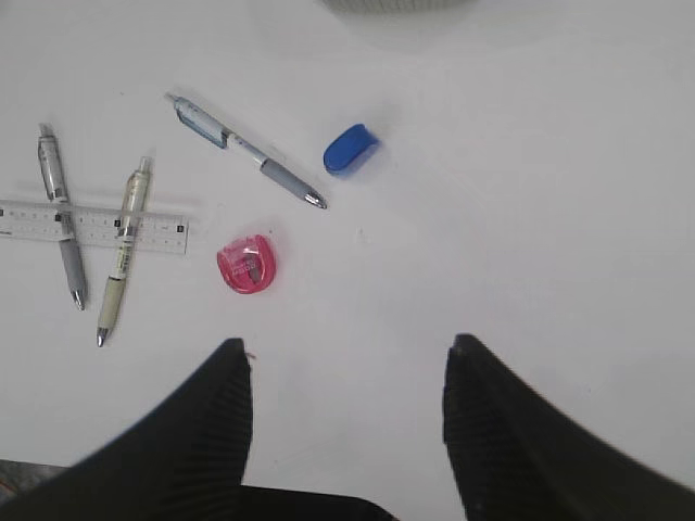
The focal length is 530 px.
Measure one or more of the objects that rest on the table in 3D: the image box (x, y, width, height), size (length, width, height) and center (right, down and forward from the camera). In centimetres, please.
- blue eraser: [324, 124, 55, 51], [3.7, 2.1, 3.5], [0.3, -7.4, 36.5] cm
- red pencil sharpener: [217, 234, 59, 60], [3.9, 3.9, 1.7], [-7.1, 0.3, 39.0] cm

